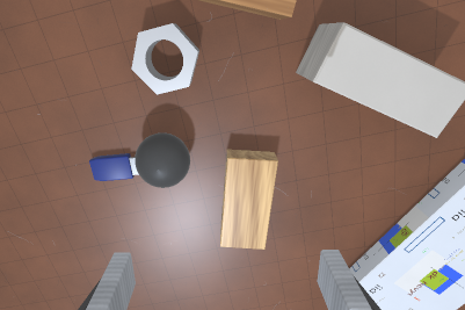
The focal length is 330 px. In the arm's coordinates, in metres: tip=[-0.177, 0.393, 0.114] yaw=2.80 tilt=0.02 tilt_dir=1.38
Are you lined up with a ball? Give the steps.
Ball: at (162, 160)
Going straight down, the gripper lands at: (222, 143)
Error right in the picture: about -0.040 m
Error up in the picture: about 0.002 m
Picture right, in the arm's axes = (cos(yaw), sin(yaw)) = (cos(2.80), sin(2.80)) = (-0.942, 0.335)
Picture up, in the arm's axes = (-sin(yaw), cos(yaw)) = (-0.335, -0.942)
Move = error right * picture right + error up * picture up = -0.040 * (-0.942, 0.335) + 0.002 * (-0.335, -0.942) = (0.037, -0.015) m
New position = tip + move = (-0.177, 0.393) + (0.037, -0.015) = (-0.140, 0.378) m
Distance to move = sqrt(0.037^2 + (-0.015)^2) = 0.040 m
Lined up (within 0.02 m)? 0.040 >= 0.02, so no
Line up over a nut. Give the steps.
Nut: at (147, 66)
Going straight down, the gripper lands at: (222, 143)
Error right in the picture: about -0.047 m
Error up in the picture: about 0.059 m
Picture right, in the arm's axes = (cos(yaw), sin(yaw)) = (cos(2.80), sin(2.80)) = (-0.942, 0.335)
Picture up, in the arm's axes = (-sin(yaw), cos(yaw)) = (-0.335, -0.942)
Move = error right * picture right + error up * picture up = -0.047 * (-0.942, 0.335) + 0.059 * (-0.335, -0.942) = (0.025, -0.071) m
New position = tip + move = (-0.177, 0.393) + (0.025, -0.071) = (-0.152, 0.322) m
Distance to move = sqrt(0.025^2 + (-0.071)^2) = 0.075 m
Lined up already (within 0.02 m)? 0.075 >= 0.02, so no
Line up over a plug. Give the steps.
Plug: at (113, 167)
Going straight down, the gripper lands at: (222, 143)
Error right in the picture: about -0.085 m
Error up in the picture: about -0.014 m
Picture right, in the arm's axes = (cos(yaw), sin(yaw)) = (cos(2.80), sin(2.80)) = (-0.942, 0.335)
Picture up, in the arm's axes = (-sin(yaw), cos(yaw)) = (-0.335, -0.942)
Move = error right * picture right + error up * picture up = -0.085 * (-0.942, 0.335) + (-0.014) * (-0.335, -0.942) = (0.085, -0.015) m
New position = tip + move = (-0.177, 0.393) + (0.085, -0.015) = (-0.092, 0.378) m
Distance to move = sqrt(0.085^2 + (-0.015)^2) = 0.086 m
Lined up already (within 0.02 m)? 0.086 >= 0.02, so no
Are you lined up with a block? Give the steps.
Block: at (247, 197)
Going straight down, the gripper lands at: (222, 143)
Error right in the picture: about 0.018 m
Error up in the picture: about -0.037 m
Picture right, in the arm's axes = (cos(yaw), sin(yaw)) = (cos(2.80), sin(2.80)) = (-0.942, 0.335)
Picture up, in the arm's axes = (-sin(yaw), cos(yaw)) = (-0.335, -0.942)
Move = error right * picture right + error up * picture up = 0.018 * (-0.942, 0.335) + (-0.037) * (-0.335, -0.942) = (-0.005, 0.041) m
New position = tip + move = (-0.177, 0.393) + (-0.005, 0.041) = (-0.182, 0.434) m
Distance to move = sqrt((-0.005)^2 + 0.041^2) = 0.041 m
Lined up (within 0.02 m)? 0.041 >= 0.02, so no
